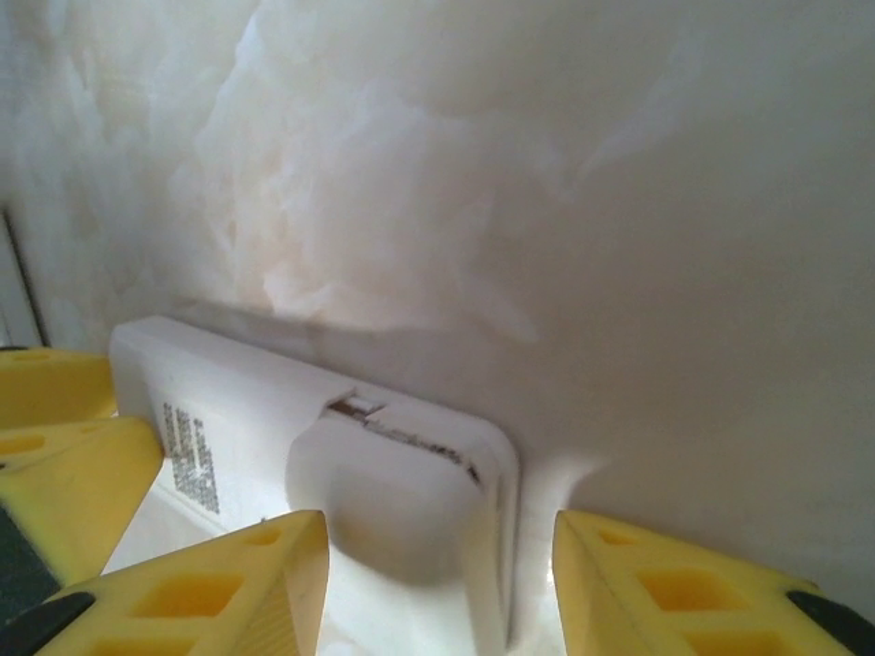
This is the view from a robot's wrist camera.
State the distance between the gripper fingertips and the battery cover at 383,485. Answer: 1.4 cm
